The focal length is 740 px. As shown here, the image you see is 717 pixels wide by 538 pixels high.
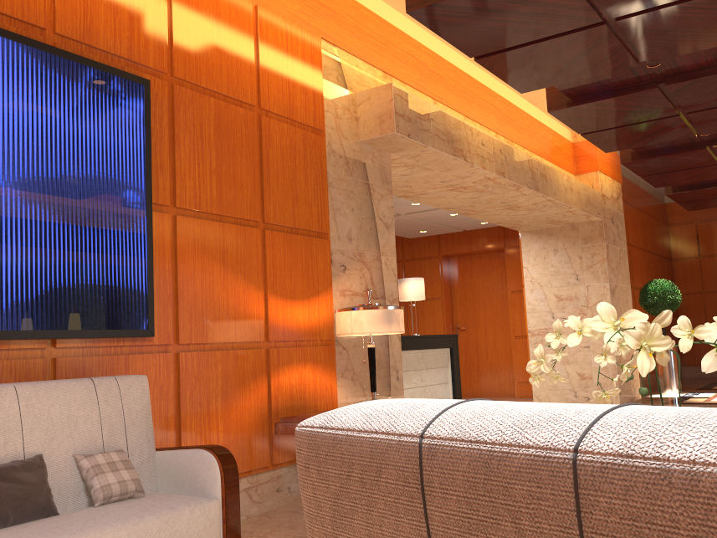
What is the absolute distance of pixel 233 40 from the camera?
16.1ft

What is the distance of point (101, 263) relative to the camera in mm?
3785

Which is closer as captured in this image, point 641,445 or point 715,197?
point 641,445

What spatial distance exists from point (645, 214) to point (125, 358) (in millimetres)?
13433

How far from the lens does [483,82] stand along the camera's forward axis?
867 cm

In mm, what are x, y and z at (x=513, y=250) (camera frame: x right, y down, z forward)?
(2763, -330, 13282)

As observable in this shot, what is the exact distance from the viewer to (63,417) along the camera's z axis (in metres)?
3.25

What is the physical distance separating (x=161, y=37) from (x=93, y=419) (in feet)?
7.50

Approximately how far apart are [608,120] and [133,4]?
213 inches

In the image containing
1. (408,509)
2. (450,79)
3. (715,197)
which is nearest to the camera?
(408,509)

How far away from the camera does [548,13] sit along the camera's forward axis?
521cm

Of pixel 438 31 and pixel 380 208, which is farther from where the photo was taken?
pixel 380 208

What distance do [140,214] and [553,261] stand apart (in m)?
8.59

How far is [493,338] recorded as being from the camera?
13773 millimetres

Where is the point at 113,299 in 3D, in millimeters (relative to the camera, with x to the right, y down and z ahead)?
(-1271, 160, 3826)

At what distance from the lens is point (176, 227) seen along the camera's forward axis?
170 inches

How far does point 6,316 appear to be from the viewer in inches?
131

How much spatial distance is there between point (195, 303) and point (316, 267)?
127 centimetres

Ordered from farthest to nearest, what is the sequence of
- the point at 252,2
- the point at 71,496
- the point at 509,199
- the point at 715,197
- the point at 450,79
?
the point at 715,197
the point at 509,199
the point at 450,79
the point at 252,2
the point at 71,496

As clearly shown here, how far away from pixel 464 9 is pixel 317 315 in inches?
93.3

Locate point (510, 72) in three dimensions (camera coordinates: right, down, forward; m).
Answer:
(1.30, -1.67, 6.31)

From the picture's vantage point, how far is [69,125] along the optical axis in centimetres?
370

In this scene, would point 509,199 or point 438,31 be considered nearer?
point 438,31
